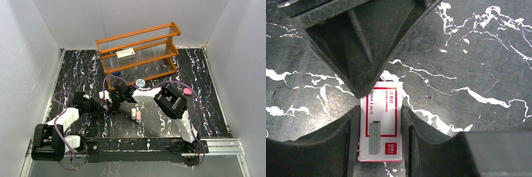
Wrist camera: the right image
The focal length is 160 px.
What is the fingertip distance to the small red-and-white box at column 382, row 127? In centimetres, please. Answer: approx 1.9 centimetres
